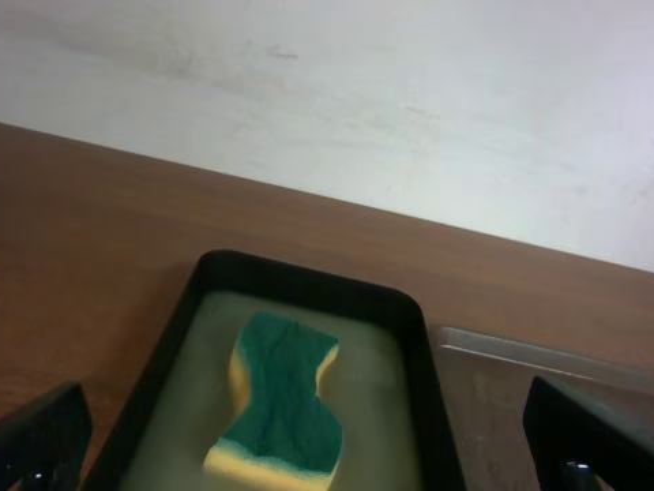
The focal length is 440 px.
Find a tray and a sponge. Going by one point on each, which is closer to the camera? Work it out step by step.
Tray: at (383, 396), depth ≈ 32.8 cm
Sponge: at (277, 450), depth ≈ 23.8 cm
Comparison: 23.8 < 32.8
Answer: sponge
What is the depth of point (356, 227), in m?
0.581
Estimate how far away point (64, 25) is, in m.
0.536
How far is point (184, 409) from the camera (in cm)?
27.6
